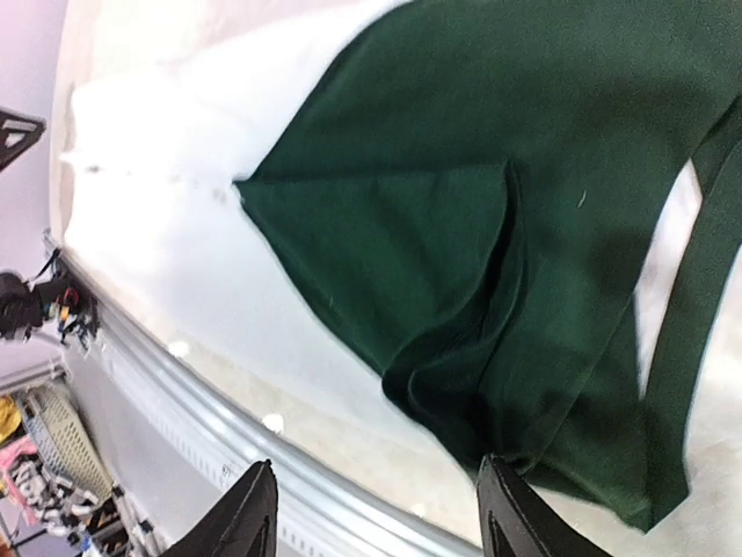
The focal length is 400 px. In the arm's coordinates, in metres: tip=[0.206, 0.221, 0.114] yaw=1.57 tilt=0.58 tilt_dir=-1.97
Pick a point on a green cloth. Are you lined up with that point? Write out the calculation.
Green cloth: pixel (487, 232)
Going straight down, the gripper lands at: (486, 351)
Error right in the picture: about -0.003 m
Error up in the picture: about 0.054 m
Picture right, in the arm's axes = (cos(yaw), sin(yaw)) = (cos(1.57), sin(1.57)) = (0.001, 1.000)
Picture up, in the arm's axes = (-sin(yaw), cos(yaw)) = (-1.000, 0.001)
Move = error right * picture right + error up * picture up = -0.003 * (0.001, 1.000) + 0.054 * (-1.000, 0.001) = (-0.054, -0.003) m
Goal = tip + move = (0.206, 0.221) + (-0.054, -0.003) = (0.152, 0.218) m
Distance to move = sqrt((-0.054)^2 + (-0.003)^2) = 0.054 m
Lined up (within 0.02 m)? 0.054 >= 0.02, so no
